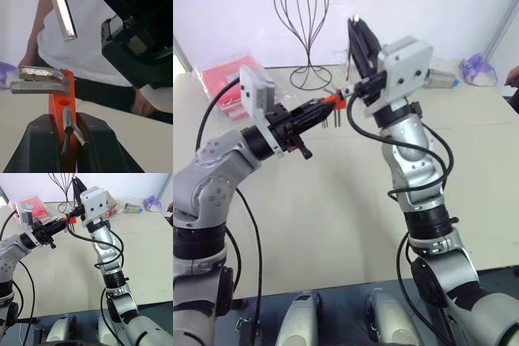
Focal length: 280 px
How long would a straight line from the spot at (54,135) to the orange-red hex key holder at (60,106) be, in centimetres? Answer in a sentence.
The spot at (54,135) and the orange-red hex key holder at (60,106) are 1.4 cm apart.
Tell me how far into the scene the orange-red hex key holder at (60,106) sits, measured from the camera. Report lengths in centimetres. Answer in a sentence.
In camera coordinates, the orange-red hex key holder at (60,106) has a depth of 8.9 cm.
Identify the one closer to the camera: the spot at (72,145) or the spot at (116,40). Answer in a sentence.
Between the spot at (72,145) and the spot at (116,40), the one closer to the camera is the spot at (72,145).
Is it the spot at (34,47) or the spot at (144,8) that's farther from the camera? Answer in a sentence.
Looking at the spot at (34,47) and the spot at (144,8), the one further back is the spot at (34,47).
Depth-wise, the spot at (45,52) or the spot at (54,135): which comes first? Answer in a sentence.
Measured from the camera, the closer of the spot at (45,52) and the spot at (54,135) is the spot at (54,135).
